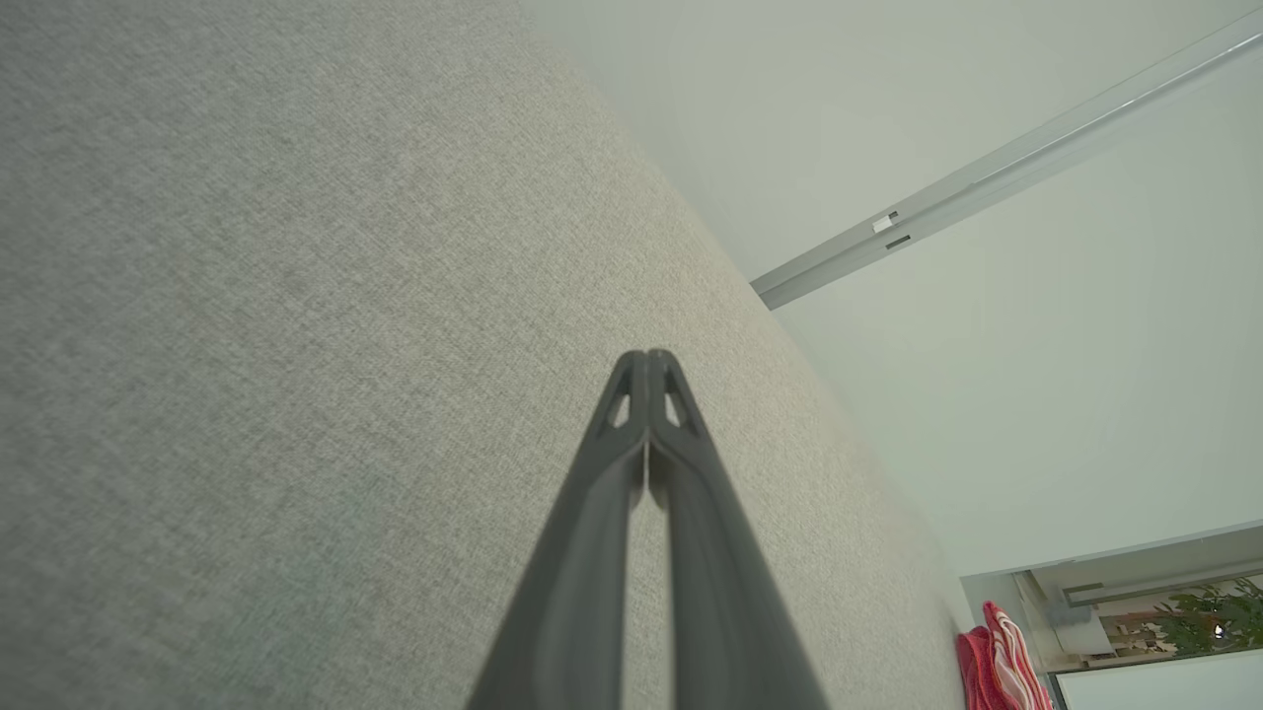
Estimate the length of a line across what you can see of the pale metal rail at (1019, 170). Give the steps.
Actual span: about 6.9 cm
Edge pixels: (1005, 144), (1029, 188)
Apparent span = sqrt((1029 - 1005)^2 + (188 - 144)^2) = 50 px
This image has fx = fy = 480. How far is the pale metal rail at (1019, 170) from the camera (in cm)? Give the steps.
Depth = focal length * actual span / apparent span = 480 * 6.9 / 50 = 66.2 cm
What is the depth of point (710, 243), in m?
0.439
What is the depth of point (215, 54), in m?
0.150
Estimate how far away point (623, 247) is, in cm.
28.9
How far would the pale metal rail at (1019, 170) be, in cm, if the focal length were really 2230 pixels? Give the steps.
Depth = focal length * actual span / apparent span = 2230 * 6.9 / 50 = 307.7 cm
